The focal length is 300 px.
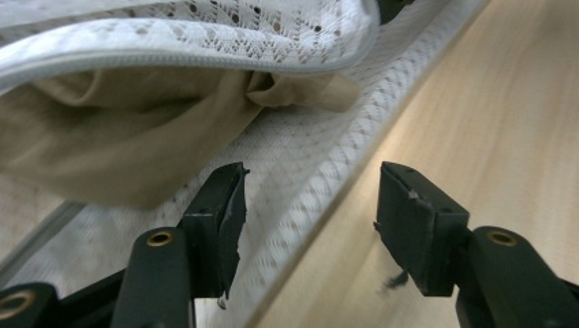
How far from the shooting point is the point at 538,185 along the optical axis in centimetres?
12.1

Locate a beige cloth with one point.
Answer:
(116, 135)

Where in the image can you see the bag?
(307, 26)

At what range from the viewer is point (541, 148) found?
0.420ft

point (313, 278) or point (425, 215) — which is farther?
point (313, 278)

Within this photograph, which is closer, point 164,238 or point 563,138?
point 164,238

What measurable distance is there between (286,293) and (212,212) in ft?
0.170

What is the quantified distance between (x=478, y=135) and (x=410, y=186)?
0.078 m

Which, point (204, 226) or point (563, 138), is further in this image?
point (563, 138)

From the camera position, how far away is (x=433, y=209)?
0.219 feet

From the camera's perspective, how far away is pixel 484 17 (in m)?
0.165

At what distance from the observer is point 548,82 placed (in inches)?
5.67

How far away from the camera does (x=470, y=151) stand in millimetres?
128

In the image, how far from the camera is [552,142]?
129 mm

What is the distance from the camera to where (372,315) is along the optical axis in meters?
0.101

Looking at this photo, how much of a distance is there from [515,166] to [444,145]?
3.0 centimetres

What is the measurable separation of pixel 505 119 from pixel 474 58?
3.8 centimetres

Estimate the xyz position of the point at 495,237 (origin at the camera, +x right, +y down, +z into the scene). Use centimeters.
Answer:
(4.3, 1.5, 6.2)

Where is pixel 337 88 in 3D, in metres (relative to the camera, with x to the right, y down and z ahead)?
(0.018, -0.029, 0.112)
